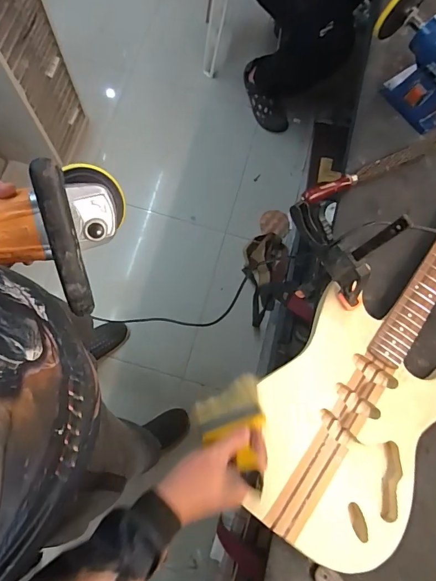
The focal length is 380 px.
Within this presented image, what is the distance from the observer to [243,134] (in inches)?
73.09

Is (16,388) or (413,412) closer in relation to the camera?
(16,388)

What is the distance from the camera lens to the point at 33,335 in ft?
1.06

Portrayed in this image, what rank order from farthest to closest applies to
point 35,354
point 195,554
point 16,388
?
point 195,554
point 35,354
point 16,388

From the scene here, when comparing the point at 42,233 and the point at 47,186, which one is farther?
the point at 42,233

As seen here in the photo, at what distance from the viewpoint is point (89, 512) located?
0.54 meters

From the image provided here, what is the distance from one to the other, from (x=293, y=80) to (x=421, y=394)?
1295 millimetres

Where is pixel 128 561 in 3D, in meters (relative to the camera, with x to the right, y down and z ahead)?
(-0.091, 0.275, 0.377)

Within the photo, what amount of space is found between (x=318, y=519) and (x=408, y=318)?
36.5cm

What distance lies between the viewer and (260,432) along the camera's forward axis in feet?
1.73

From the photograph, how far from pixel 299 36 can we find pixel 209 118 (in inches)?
28.46

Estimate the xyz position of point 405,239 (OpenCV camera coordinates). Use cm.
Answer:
(35.4, -9.5, 73.9)

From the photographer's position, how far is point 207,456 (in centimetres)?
47.6

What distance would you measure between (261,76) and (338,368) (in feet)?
4.54

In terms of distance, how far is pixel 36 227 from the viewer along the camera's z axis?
0.45 m

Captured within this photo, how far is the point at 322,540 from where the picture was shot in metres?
0.58

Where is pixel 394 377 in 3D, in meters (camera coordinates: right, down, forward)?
(0.299, 0.148, 0.655)

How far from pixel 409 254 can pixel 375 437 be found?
347mm

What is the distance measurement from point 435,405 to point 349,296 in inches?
9.06

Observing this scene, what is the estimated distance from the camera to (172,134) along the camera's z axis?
2.15 meters

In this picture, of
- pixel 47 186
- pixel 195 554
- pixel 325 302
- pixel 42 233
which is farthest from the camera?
pixel 195 554

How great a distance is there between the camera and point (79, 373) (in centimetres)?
38.6

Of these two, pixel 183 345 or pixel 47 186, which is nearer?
pixel 47 186
